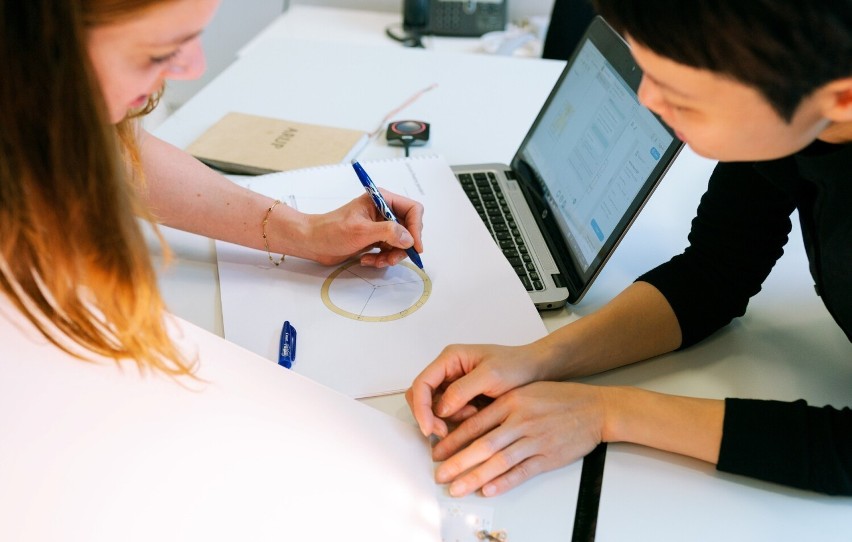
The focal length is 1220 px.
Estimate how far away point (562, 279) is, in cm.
114.0
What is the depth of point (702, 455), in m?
0.967
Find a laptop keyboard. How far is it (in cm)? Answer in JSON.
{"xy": [501, 224], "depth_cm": 122.6}
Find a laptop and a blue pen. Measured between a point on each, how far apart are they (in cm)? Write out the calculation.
Laptop: pixel (576, 173), depth ≈ 118.5 cm
Blue pen: pixel (382, 206), depth ≈ 113.5 cm
Difference in the image plane ≈ 19.0 cm
Depth difference = 118.5 - 113.5 = 5.0 cm
Straight-line distance = sqrt(difference in the image plane^2 + depth difference^2) = sqrt(19.0^2 + 5.0^2) = 19.6 cm
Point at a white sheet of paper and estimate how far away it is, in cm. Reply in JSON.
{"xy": [381, 343], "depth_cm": 106.7}
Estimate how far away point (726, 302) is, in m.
1.079
